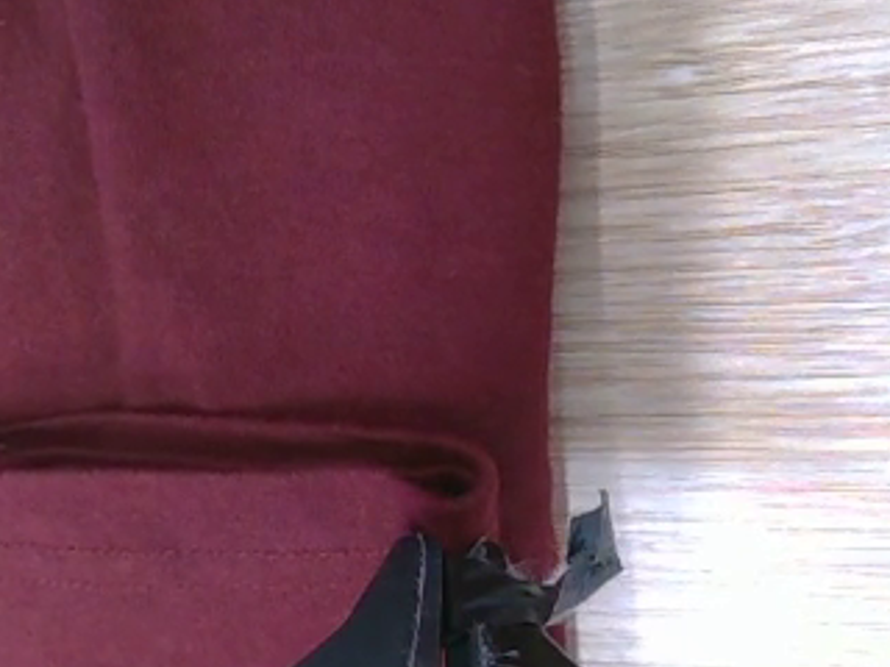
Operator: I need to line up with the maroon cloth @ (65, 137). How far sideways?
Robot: left: 5.6 centimetres
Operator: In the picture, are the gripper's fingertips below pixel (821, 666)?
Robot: no
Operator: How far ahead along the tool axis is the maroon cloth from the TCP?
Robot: 5.3 centimetres
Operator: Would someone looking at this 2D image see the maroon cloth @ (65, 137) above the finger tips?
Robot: yes
